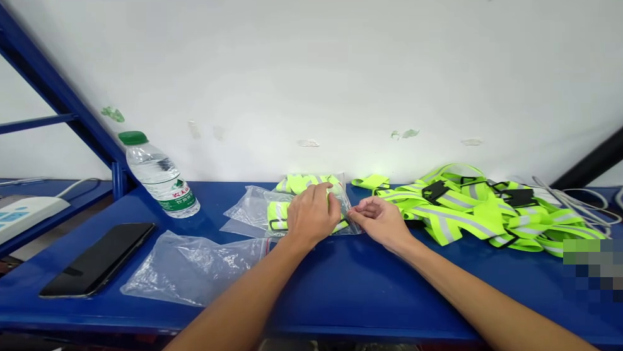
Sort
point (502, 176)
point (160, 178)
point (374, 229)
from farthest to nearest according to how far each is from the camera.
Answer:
point (502, 176), point (160, 178), point (374, 229)

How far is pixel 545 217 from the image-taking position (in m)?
0.33

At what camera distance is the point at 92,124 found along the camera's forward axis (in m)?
0.44

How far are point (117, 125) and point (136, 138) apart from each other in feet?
0.86

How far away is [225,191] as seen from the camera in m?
0.57

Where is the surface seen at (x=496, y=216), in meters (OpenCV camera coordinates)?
(0.314, 0.093, 0.334)

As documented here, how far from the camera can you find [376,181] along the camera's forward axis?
1.652 ft

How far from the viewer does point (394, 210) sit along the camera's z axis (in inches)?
12.17

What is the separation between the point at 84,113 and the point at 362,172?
648 mm

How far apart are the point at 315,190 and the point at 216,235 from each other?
317 millimetres

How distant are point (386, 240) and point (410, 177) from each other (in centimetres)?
33.0

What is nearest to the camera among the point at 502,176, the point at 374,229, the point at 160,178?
the point at 374,229

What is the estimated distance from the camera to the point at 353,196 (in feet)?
1.75

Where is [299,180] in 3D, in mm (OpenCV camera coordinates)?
(-29, 20, 479)

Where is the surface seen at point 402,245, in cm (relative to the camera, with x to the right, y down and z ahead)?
(12.7, 13.0, 26.6)

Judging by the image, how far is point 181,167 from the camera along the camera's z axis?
1.770 ft

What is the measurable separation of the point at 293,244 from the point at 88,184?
0.66 meters

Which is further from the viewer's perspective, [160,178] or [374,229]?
[160,178]

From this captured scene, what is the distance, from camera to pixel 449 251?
1.203 feet

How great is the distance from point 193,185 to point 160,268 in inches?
14.11

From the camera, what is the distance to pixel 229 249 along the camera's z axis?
0.968 feet
